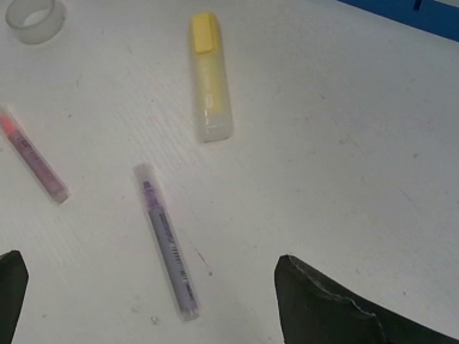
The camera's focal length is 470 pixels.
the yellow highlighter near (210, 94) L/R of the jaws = Right.
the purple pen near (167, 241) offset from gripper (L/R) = Right: 0.4 centimeters.
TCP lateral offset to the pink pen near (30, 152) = Left: 10.9 centimeters.
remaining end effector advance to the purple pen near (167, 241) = 10.9 centimeters.
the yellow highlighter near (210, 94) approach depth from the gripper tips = 21.3 centimeters.
